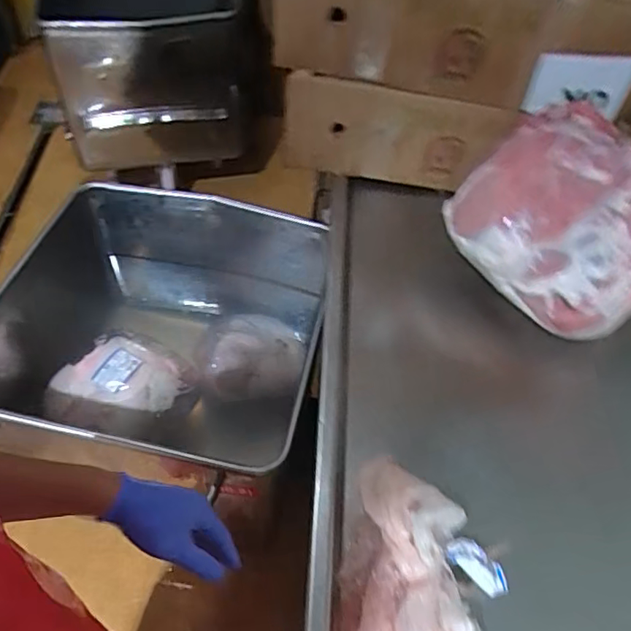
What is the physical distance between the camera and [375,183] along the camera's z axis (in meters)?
1.120

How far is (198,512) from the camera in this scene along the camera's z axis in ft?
1.615

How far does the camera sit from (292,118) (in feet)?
3.391

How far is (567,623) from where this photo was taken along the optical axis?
76.8 centimetres

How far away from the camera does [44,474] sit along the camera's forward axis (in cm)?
43.8

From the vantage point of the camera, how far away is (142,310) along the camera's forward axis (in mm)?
1508

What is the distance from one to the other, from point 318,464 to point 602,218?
51.1 cm

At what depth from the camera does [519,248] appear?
0.827 meters

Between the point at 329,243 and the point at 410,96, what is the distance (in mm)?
391

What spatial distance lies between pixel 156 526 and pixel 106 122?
5.997 ft

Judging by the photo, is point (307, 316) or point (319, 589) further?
point (307, 316)

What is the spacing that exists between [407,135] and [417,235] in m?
0.172

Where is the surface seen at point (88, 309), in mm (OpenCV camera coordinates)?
(-664, -6, 1510)

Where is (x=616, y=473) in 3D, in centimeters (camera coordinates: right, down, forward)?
(47.9, 26.2, 85.5)

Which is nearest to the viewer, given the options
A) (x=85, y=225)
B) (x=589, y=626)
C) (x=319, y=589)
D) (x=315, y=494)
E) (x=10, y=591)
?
(x=10, y=591)

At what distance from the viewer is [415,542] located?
1.932 feet

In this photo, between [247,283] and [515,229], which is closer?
[515,229]

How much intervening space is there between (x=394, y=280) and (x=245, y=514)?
64.2cm

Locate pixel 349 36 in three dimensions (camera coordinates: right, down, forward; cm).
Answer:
(4.3, -41.4, 94.2)

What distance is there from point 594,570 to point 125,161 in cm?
205.5

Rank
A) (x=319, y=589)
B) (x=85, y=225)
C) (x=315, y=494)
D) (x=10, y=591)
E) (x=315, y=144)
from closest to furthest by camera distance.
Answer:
(x=10, y=591), (x=319, y=589), (x=315, y=494), (x=315, y=144), (x=85, y=225)

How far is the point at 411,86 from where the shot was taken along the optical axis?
0.991 meters
